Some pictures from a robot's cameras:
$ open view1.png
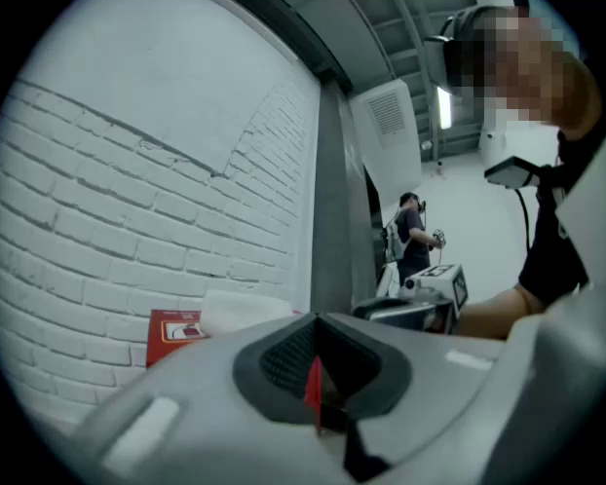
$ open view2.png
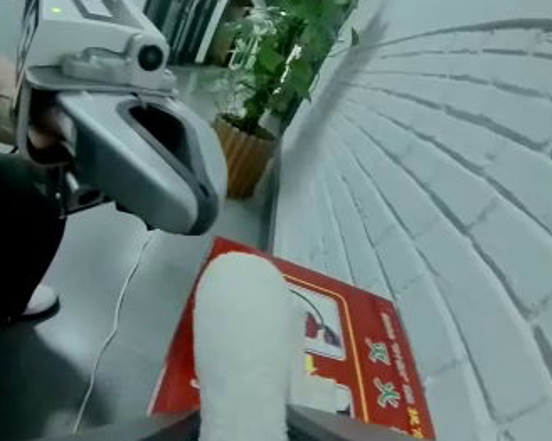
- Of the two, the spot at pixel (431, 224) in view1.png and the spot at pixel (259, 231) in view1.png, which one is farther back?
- I think the spot at pixel (431, 224) in view1.png.
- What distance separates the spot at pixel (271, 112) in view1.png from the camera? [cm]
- Close to 63.2cm.
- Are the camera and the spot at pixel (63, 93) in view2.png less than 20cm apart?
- yes
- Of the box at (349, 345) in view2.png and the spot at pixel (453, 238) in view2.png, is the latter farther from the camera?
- yes
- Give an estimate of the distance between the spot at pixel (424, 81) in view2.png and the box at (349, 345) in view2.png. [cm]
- The distance is about 58.7cm.
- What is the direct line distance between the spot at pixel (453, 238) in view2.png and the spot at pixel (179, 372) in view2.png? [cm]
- They're about 32.5cm apart.
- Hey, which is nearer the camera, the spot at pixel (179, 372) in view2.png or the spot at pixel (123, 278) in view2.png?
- The spot at pixel (179, 372) in view2.png is closest.
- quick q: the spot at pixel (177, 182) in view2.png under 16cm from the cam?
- yes
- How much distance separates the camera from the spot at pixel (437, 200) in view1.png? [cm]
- Approximately 209.7cm.
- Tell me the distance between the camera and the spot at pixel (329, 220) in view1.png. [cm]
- Roughly 67.0cm from the viewpoint.
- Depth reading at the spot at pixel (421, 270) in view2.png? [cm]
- 30.8cm or so.
